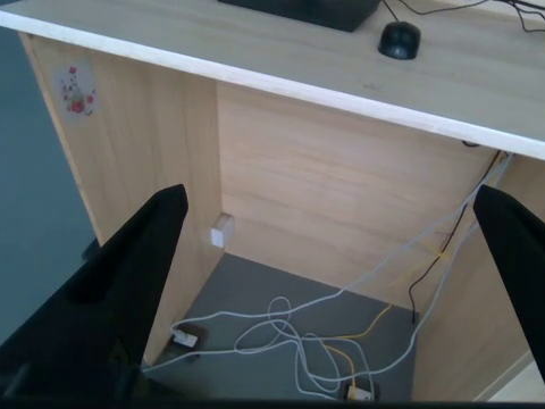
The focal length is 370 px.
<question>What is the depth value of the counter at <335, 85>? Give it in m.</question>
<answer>0.363 meters</answer>
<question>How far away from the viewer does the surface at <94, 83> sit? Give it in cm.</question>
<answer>58.6 centimeters</answer>
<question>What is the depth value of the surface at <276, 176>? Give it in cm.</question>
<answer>101.3 centimeters</answer>
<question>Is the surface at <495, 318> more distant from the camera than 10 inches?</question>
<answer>Yes</answer>
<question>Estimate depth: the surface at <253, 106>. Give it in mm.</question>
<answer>899 millimeters</answer>
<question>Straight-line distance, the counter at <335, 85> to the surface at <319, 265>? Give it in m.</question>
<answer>0.892 meters</answer>
